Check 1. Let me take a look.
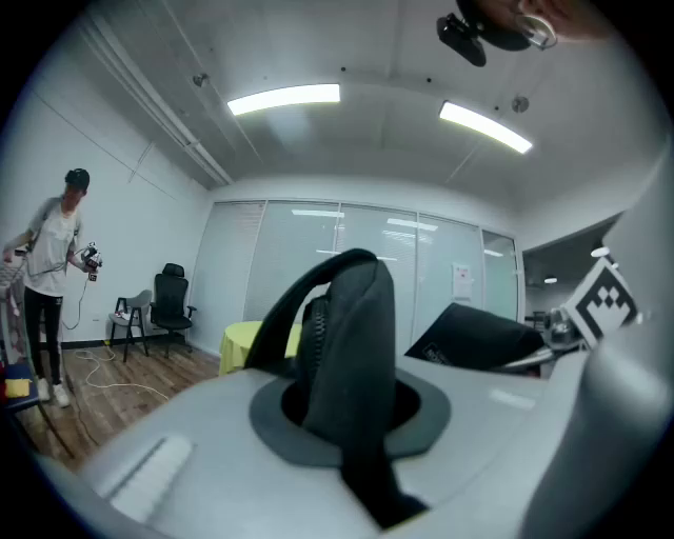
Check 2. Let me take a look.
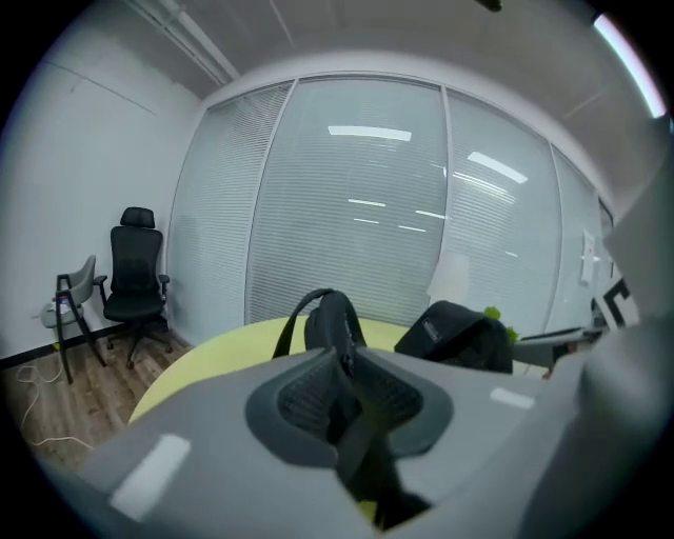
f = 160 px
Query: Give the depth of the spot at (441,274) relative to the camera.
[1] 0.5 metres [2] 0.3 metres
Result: [1]
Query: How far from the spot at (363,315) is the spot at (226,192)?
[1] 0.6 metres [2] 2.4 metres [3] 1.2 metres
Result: [3]
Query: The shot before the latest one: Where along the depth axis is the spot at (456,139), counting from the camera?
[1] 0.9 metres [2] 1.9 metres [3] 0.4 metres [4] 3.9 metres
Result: [2]
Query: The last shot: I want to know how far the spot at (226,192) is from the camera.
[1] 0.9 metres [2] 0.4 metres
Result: [1]
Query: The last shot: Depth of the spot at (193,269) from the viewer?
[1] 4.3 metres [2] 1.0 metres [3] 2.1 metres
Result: [2]
